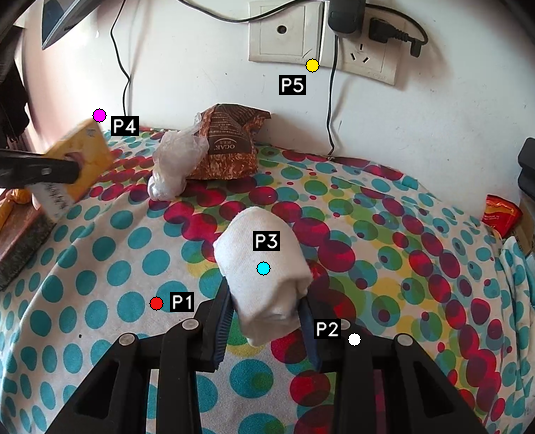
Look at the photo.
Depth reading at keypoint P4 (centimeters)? Looks like 37.9 centimetres.
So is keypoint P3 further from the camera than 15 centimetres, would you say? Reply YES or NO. NO.
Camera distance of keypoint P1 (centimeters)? Looks like 12.7 centimetres.
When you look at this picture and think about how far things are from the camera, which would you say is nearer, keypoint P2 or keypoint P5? That would be keypoint P2.
